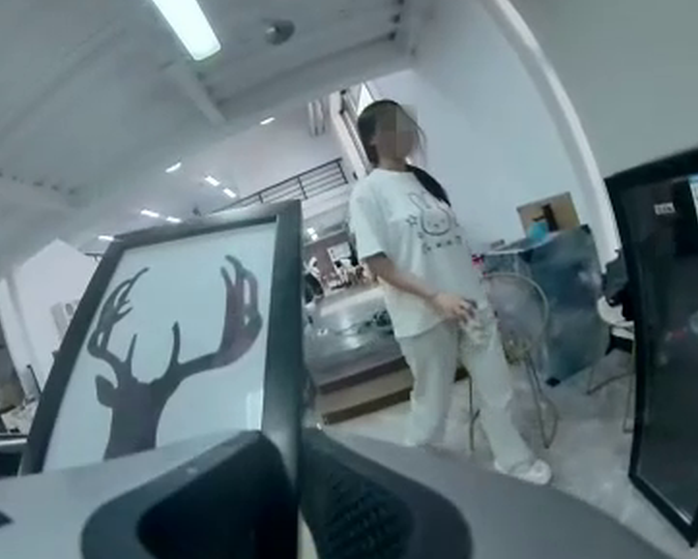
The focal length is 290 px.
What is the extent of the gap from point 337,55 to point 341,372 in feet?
10.022

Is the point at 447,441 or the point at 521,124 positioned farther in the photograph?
the point at 521,124

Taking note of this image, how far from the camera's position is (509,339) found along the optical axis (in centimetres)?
204.5

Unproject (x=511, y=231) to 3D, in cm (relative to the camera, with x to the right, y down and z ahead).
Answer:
(144.9, -42.0, 252.3)

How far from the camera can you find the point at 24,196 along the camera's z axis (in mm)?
1623

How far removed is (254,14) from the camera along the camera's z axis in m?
1.596

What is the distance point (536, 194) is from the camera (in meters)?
2.033

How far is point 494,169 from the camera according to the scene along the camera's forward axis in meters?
2.409

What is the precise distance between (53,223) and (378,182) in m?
3.798

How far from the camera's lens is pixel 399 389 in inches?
83.87

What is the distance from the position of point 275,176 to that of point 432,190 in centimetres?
620.4

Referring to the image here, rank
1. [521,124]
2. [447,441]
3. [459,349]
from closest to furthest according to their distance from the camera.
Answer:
[459,349]
[447,441]
[521,124]

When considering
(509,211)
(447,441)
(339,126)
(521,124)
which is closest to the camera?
(447,441)

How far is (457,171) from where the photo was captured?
302.2 cm

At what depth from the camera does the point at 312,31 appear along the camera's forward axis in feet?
6.740

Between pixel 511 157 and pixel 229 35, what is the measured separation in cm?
232.2

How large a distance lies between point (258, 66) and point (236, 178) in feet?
15.137

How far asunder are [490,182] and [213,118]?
259.0cm

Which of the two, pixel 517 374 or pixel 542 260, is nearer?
pixel 542 260

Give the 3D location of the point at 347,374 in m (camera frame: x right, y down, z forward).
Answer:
(0.001, 0.815, 2.463)

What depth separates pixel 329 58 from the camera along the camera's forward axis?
252.1 centimetres

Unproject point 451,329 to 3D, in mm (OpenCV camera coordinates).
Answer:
(379, 181, 1072)

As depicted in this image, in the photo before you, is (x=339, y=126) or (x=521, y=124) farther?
(x=339, y=126)
